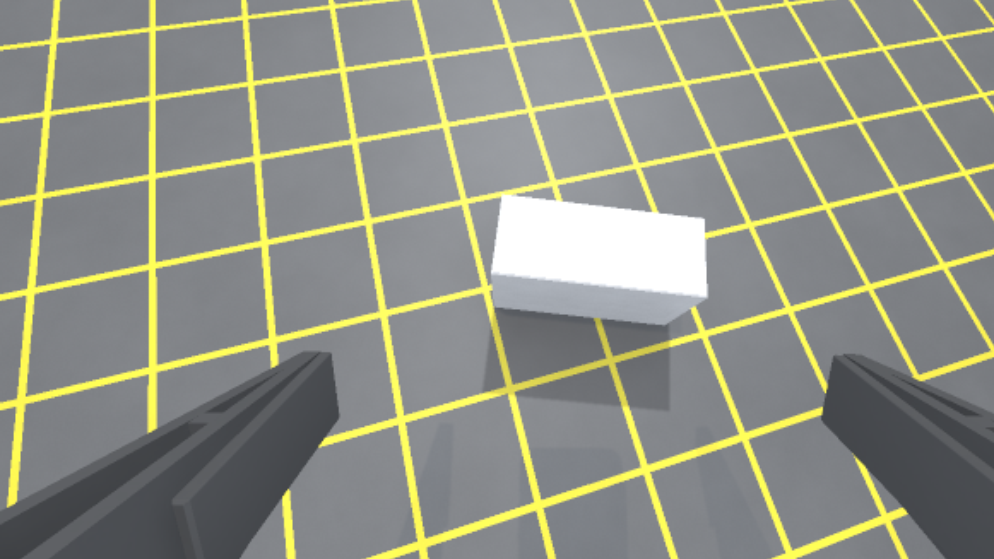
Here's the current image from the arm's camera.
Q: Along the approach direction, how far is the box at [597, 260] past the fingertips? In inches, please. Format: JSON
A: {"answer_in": 3.5}
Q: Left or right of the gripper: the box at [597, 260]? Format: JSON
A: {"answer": "right"}
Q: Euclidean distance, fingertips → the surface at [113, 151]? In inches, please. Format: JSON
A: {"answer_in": 11.2}
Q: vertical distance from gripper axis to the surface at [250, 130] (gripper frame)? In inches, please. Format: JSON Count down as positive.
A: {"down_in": -2.0}
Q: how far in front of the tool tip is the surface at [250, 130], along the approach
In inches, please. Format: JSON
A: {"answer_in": 6.8}
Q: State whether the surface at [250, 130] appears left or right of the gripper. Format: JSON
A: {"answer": "left"}
